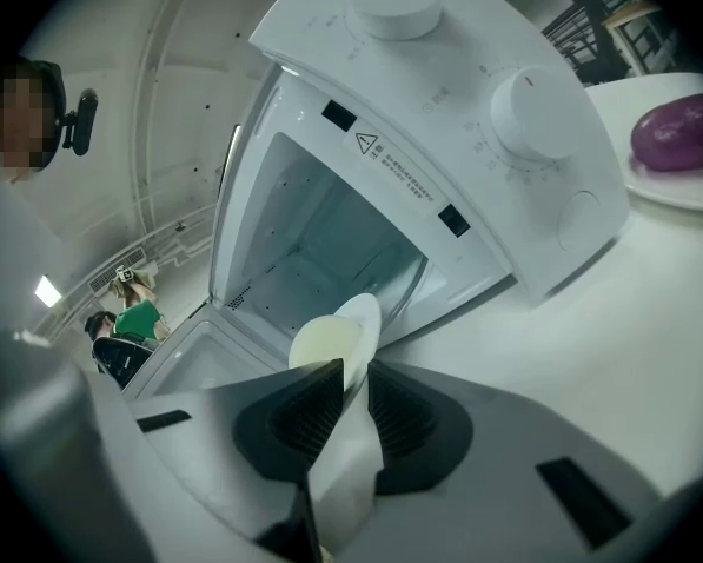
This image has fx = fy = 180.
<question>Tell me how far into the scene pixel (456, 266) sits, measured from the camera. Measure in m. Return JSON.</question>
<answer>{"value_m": 0.122}</answer>
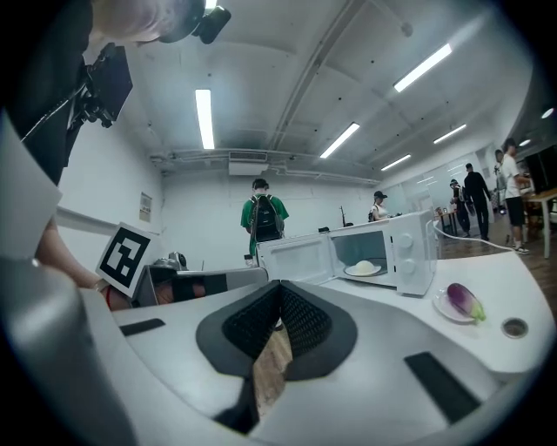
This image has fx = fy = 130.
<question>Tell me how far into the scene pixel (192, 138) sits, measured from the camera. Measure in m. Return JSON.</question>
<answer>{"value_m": 2.260}</answer>
